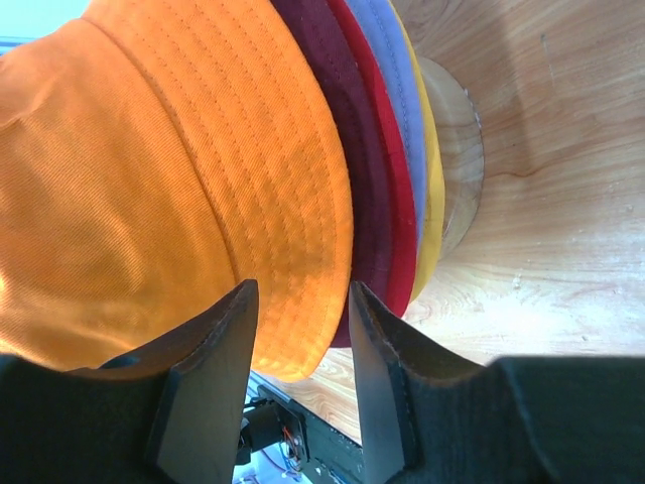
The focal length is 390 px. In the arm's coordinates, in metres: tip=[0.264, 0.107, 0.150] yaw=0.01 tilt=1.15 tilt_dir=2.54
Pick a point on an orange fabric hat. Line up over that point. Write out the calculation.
Orange fabric hat: pixel (173, 170)
Going straight down, the gripper lands at: (383, 272)
Offset right in the image ≈ -0.025 m
Offset up in the image ≈ 0.045 m
Image right, in the arm's axes = (cos(yaw), sin(yaw)) = (cos(0.01), sin(0.01)) = (1.000, 0.010)
Image up, in the arm's axes = (-sin(yaw), cos(yaw)) = (-0.010, 1.000)
Move = offset right × image right + offset up × image up = -0.025 × (1.000, 0.010) + 0.045 × (-0.010, 1.000) = (-0.025, 0.045) m
New position = tip + move = (0.264, 0.107) + (-0.025, 0.045) = (0.239, 0.152) m
Distance to move = √((-0.025)² + 0.045²) = 0.051 m
Lined up already (within 0.02 m)? 0.051 ≥ 0.02, so no
